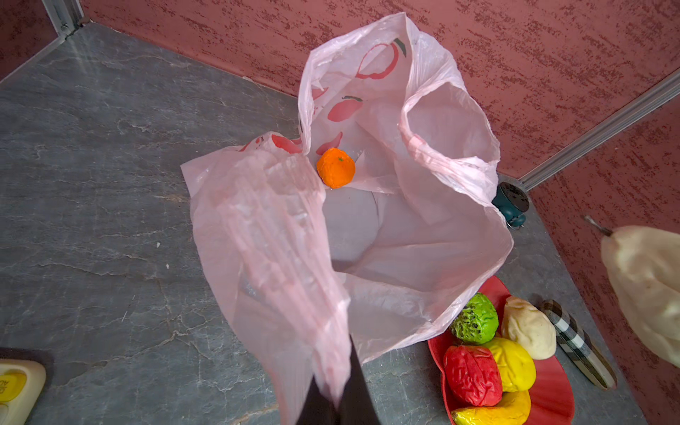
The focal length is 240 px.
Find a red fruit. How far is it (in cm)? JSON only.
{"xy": [471, 368], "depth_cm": 30.7}
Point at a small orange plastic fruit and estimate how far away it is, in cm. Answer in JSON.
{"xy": [336, 169], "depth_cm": 37.1}
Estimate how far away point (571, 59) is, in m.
0.504
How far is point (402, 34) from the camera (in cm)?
20.9
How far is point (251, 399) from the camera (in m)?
0.252
